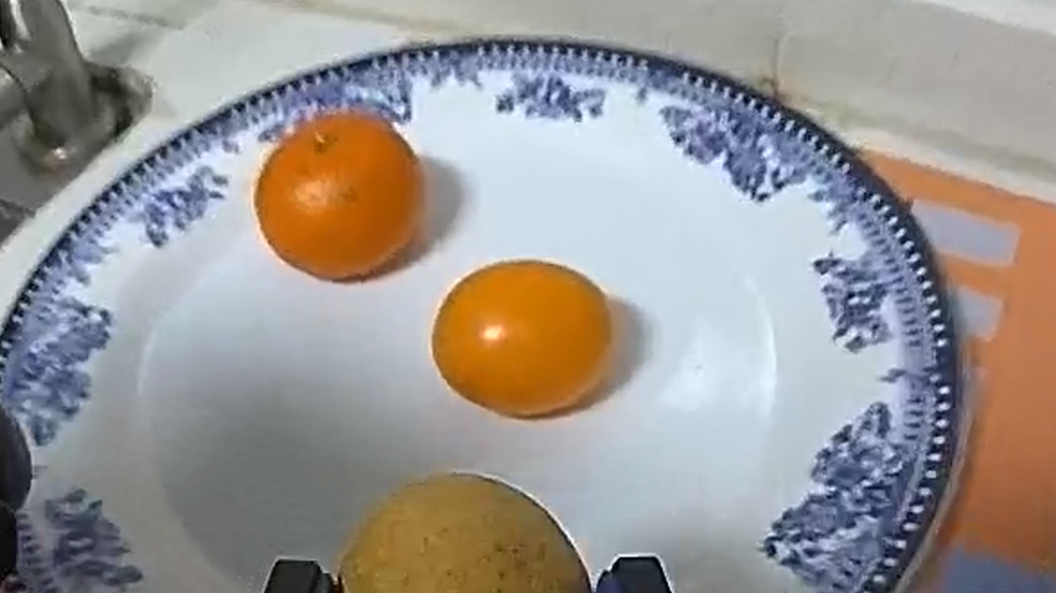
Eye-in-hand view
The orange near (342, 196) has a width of 40 mm.
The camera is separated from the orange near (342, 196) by 253 mm.
